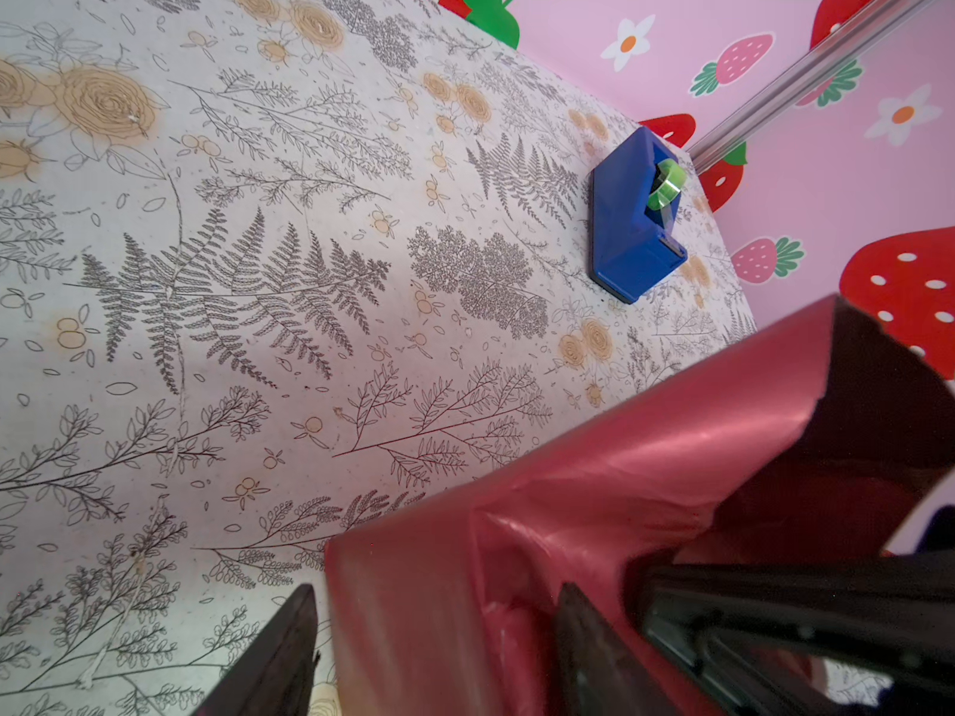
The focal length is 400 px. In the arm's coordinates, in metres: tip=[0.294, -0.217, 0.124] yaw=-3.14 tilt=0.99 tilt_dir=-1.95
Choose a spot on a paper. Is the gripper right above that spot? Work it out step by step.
Paper: pixel (625, 446)
Spot straight below the gripper: (309, 589)
Gap right in the image ≈ 0.031 m
Gap up in the image ≈ 0.031 m
Image right, in the arm's axes = (cos(yaw), sin(yaw)) = (cos(-3.14), sin(-3.14)) = (-1.000, -0.002)
Image up, in the arm's axes = (-sin(yaw), cos(yaw)) = (0.002, -1.000)
Move = gap right * image right + gap up * image up = 0.031 * (-1.000, -0.002) + 0.031 * (0.002, -1.000) = (-0.031, -0.031) m
Goal = tip + move = (0.294, -0.217) + (-0.031, -0.031) = (0.263, -0.248) m
Distance to move = sqrt((-0.031)^2 + (-0.031)^2) = 0.044 m
Lined up (within 0.02 m)? 0.044 >= 0.02, so no
